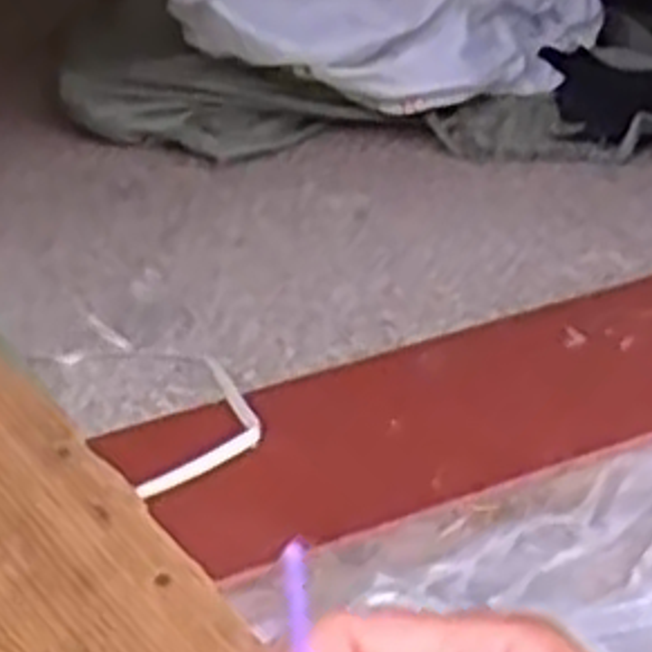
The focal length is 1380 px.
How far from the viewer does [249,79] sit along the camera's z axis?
1627 millimetres

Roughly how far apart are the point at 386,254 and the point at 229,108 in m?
0.356

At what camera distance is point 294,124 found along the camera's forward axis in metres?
1.608

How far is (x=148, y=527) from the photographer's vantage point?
1.394ft

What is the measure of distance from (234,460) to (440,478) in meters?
0.160

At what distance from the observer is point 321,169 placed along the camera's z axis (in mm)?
1529

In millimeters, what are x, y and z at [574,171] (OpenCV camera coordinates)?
(268, -167, 1504)

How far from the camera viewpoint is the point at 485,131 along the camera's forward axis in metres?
1.547

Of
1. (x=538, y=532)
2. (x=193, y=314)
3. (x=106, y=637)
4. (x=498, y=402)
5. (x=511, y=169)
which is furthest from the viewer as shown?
(x=511, y=169)

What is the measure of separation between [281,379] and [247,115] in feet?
1.684

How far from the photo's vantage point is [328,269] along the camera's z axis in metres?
1.339

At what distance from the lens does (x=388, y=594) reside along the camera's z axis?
91.7cm

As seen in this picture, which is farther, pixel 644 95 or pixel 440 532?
pixel 644 95

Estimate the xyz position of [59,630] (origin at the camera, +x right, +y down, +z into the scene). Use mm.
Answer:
(-77, 88, 395)

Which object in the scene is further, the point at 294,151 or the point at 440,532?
the point at 294,151

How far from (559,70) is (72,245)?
62.4cm

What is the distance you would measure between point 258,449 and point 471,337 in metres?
0.258

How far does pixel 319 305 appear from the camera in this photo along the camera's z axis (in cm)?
128.2

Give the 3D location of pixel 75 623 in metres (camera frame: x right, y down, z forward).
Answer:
(-0.073, 0.087, 0.398)

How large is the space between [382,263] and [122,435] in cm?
35.0

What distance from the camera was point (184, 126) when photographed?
1.577 m

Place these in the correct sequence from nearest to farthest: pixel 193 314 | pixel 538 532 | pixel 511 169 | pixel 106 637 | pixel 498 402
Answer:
1. pixel 106 637
2. pixel 538 532
3. pixel 498 402
4. pixel 193 314
5. pixel 511 169
